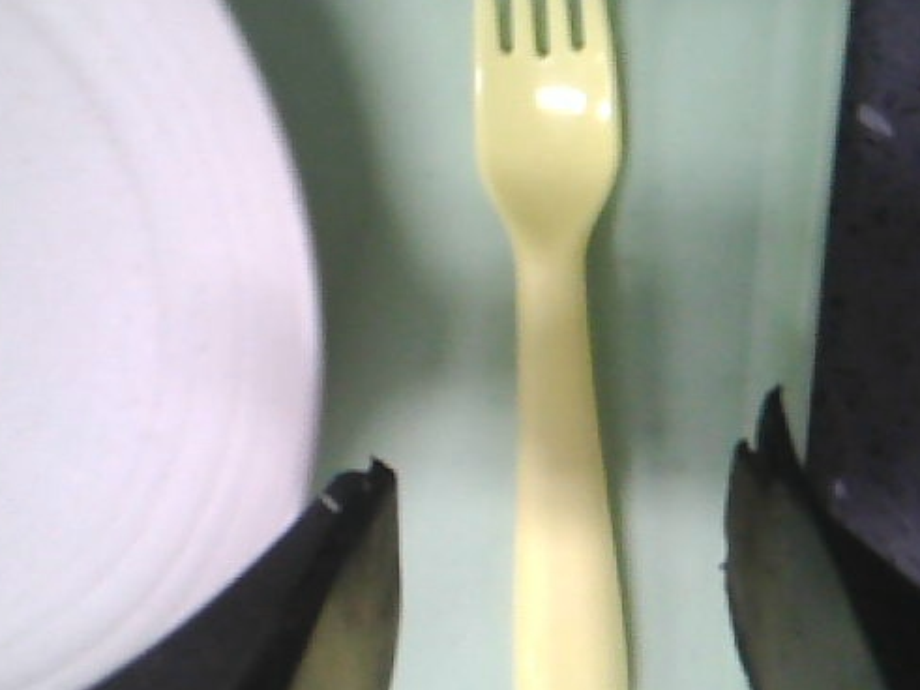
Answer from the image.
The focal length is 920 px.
Q1. Along the gripper's forward direction, how far do the fingertips have left to the plate at <132, 368>?
1. 60 mm
2. 34 mm
A1. 1

Q2. Along the gripper's forward direction, how far do the fingertips have left to the fork at <548, 115>?
1. 63 mm
2. 241 mm
3. 472 mm
4. 123 mm
A2. 1

Q3. Is the plate at <132, 368> right of the gripper or left of it?
1. right
2. left
A3. 2

